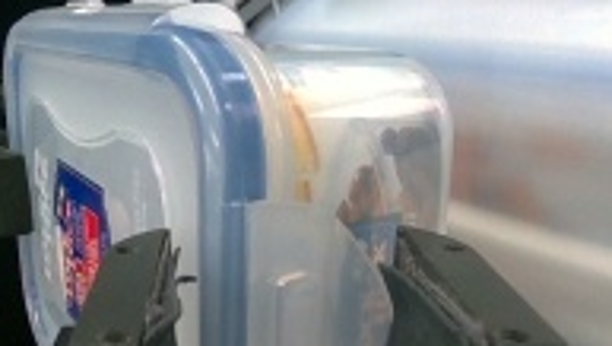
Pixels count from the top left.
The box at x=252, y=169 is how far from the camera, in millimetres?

Roughly 93 millimetres.

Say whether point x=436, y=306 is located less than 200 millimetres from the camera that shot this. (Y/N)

Y.

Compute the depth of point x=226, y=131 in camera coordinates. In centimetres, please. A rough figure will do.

Roughly 9 centimetres.

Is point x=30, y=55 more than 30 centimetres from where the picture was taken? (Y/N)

N.

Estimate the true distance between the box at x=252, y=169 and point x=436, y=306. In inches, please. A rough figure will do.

Roughly 1 inch.

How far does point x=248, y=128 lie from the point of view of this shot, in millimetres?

Roughly 94 millimetres.

